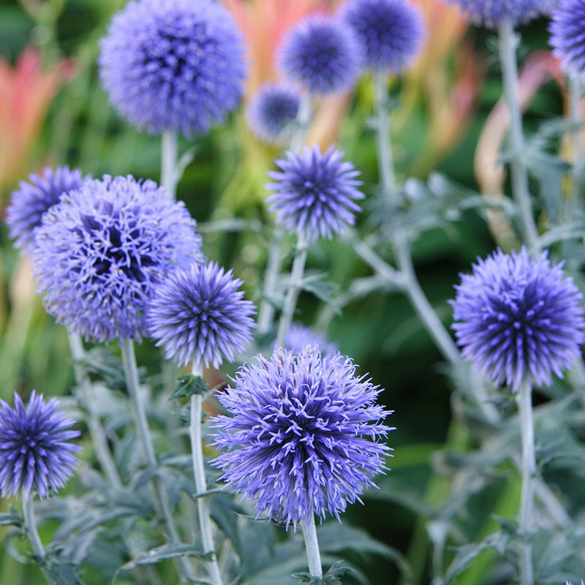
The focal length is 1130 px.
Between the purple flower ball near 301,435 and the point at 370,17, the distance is 205 mm.
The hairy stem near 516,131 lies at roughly 362 mm from the camera.
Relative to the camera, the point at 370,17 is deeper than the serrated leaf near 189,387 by 140 mm.
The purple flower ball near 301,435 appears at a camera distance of 241 mm.
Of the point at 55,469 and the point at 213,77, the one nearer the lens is the point at 55,469.
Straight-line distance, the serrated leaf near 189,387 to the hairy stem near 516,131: 158 mm.
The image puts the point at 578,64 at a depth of 332 mm.
